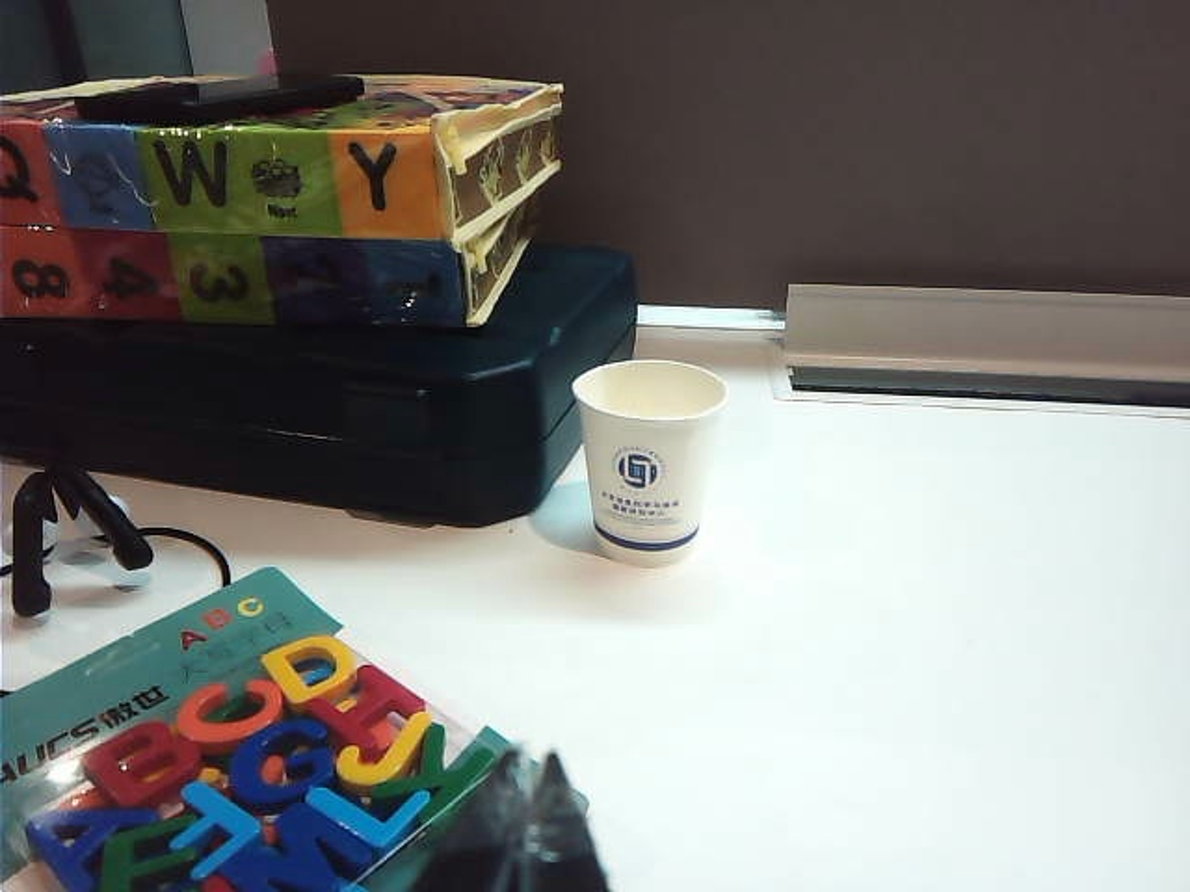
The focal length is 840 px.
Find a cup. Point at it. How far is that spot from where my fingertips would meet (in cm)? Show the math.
Where the fingertips would meet: pixel (528, 786), depth: about 9.5 cm
Cup: pixel (634, 500), depth: about 39.7 cm
Ahead = object depth - fingertip depth = 39.7 - 9.5 = 30.2 cm
Right of the fingertips: about 2.1 cm
Down from the fingertips: about -1.3 cm
Total distance = sqrt(ahead^2 + right^2 + down^2) = sqrt(30.2^2 + 2.1^2 + (-1.3)^2) = 30.3 cm
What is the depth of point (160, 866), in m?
0.221
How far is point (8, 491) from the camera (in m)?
0.482
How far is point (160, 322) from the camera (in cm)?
46.5
